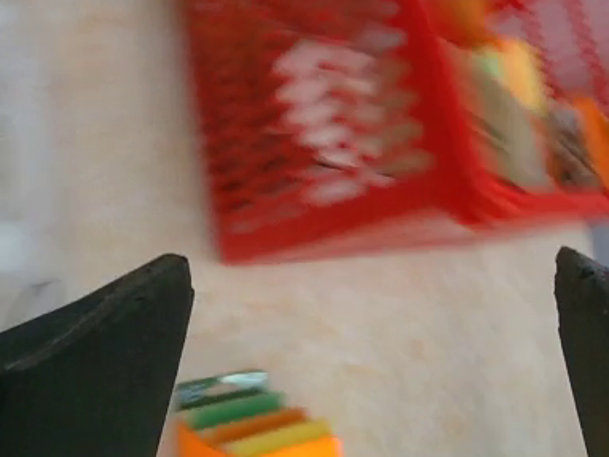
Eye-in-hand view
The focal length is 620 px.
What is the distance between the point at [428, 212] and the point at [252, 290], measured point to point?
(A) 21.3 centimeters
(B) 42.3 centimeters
A
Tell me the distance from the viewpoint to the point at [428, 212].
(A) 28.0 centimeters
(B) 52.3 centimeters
A
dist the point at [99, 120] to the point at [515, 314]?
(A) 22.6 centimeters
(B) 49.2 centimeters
B
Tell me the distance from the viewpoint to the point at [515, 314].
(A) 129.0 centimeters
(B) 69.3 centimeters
B
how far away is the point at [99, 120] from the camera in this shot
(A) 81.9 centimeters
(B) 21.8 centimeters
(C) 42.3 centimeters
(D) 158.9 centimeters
C
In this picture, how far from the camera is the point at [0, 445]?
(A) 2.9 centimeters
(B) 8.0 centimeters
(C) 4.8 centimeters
B
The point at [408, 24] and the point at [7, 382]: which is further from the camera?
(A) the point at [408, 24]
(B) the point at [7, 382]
A
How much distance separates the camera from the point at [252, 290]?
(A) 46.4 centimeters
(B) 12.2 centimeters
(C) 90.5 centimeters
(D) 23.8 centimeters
A
